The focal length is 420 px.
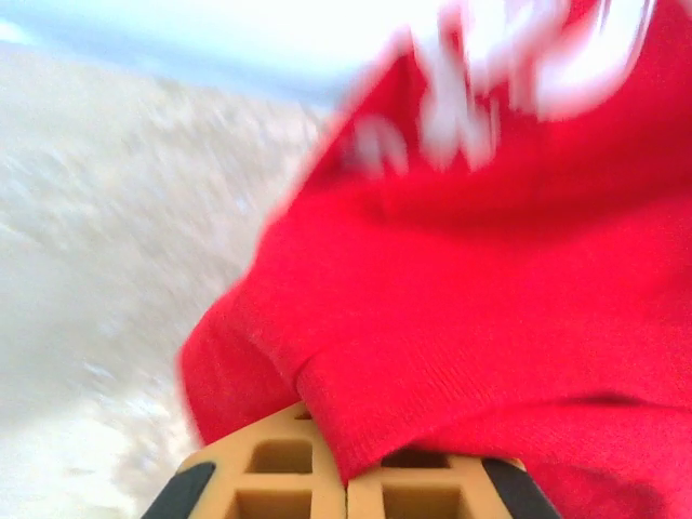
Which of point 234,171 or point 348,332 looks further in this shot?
point 234,171

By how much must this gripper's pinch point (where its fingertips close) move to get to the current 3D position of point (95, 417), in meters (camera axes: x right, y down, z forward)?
(-0.133, 0.052, 0.130)

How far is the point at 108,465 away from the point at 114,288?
0.345 ft

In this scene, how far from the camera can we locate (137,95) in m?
0.375

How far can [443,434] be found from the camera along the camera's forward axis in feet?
0.207

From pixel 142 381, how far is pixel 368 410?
225 millimetres

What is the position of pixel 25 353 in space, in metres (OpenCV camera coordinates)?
(-0.169, 0.051, 0.222)

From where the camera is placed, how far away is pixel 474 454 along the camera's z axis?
6.4 cm

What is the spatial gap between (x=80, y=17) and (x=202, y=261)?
31.1 centimetres

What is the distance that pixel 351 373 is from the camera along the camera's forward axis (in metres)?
0.069

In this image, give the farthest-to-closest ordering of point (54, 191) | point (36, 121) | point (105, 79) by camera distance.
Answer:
point (105, 79) > point (36, 121) > point (54, 191)

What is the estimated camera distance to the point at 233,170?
1.268 ft

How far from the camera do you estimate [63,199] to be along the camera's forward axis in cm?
28.2

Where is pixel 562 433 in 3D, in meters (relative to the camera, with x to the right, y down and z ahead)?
(0.034, 0.027, 0.065)

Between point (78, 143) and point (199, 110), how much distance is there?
125mm

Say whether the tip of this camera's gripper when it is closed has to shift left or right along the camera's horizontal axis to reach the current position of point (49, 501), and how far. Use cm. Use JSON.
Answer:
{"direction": "left", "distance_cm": 13.8}

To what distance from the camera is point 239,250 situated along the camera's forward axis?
340 mm

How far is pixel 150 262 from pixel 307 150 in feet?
0.772

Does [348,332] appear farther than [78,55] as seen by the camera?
No

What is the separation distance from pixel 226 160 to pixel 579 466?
1.231ft

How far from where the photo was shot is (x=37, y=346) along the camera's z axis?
0.227m

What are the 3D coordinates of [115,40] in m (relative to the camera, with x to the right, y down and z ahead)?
(-0.245, -0.233, 0.450)

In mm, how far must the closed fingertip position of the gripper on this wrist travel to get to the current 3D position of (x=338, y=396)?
30

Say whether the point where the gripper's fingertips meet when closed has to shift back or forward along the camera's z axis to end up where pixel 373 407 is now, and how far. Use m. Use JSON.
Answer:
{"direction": "back", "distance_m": 0.030}

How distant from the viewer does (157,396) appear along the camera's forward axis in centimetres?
24.6

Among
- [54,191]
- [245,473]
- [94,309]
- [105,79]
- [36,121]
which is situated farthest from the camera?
[105,79]

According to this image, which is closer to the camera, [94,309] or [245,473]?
[245,473]
